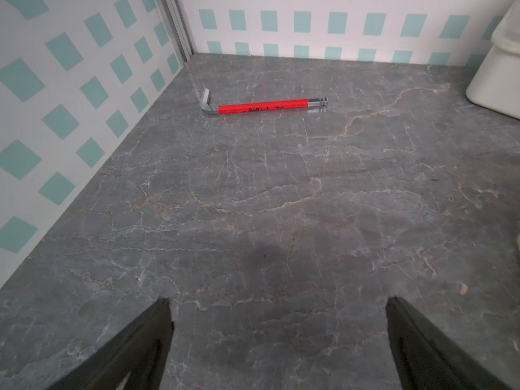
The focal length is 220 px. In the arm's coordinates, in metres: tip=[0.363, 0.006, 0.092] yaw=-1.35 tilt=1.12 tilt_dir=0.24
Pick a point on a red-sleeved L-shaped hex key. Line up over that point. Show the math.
Red-sleeved L-shaped hex key: at (262, 106)
Where the gripper would land: (282, 335)
Error right in the picture: about -0.021 m
Error up in the picture: about 0.254 m
Picture right, in the arm's axes = (cos(yaw), sin(yaw)) = (cos(-1.35), sin(-1.35)) = (0.219, -0.976)
Picture up, in the arm's axes = (-sin(yaw), cos(yaw)) = (0.976, 0.219)
Move = error right * picture right + error up * picture up = -0.021 * (0.219, -0.976) + 0.254 * (0.976, 0.219) = (0.243, 0.076) m
Goal = tip + move = (0.363, 0.006) + (0.243, 0.076) = (0.606, 0.082) m
Distance to move = sqrt(0.243^2 + 0.076^2) = 0.255 m
Lined up to begin with (within 0.02 m)? 0.255 >= 0.02, so no
